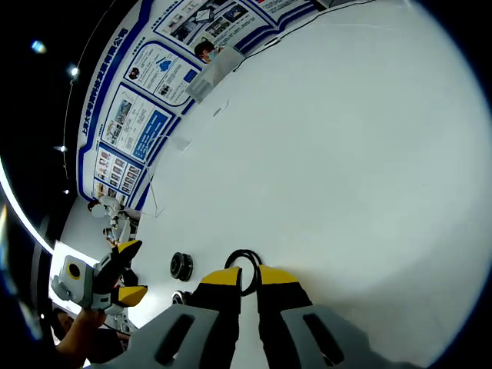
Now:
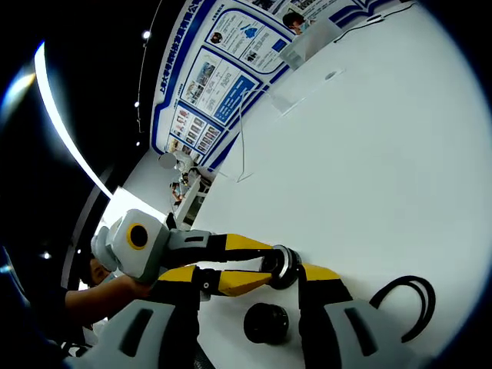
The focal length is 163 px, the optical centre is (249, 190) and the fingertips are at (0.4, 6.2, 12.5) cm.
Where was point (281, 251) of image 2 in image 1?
[178, 256]
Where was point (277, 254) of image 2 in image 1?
[176, 258]
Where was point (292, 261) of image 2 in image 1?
[184, 261]
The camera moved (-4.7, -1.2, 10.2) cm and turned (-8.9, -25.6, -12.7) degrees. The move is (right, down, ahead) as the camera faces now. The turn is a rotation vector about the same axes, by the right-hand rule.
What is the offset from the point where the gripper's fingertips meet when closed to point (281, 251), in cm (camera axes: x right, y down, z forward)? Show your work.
In image 1: (178, 256)
Lens distortion: too large to triangulate
Estimated depth ≈ 13.9 cm
Right of the camera ≈ 3.0 cm
Down from the camera ≈ 5.6 cm
From the fingertips = (right, down, depth) - fingertips = (3.0, 5.6, 13.9) - (0.4, 6.2, 12.5) = (2.6, -0.6, 1.4) cm
Would the fingertips close on that exact spot? maybe
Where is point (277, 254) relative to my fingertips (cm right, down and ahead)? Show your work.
In image 1: (176, 258)
Lens distortion: too large to triangulate
Estimated depth ≈ 14.1 cm
Right of the camera ≈ 2.6 cm
Down from the camera ≈ 5.9 cm
From the fingertips = (right, down, depth) - fingertips = (2.6, 5.9, 14.1) - (0.4, 6.2, 12.5) = (2.2, -0.3, 1.6) cm
Would the fingertips close on that exact spot? no
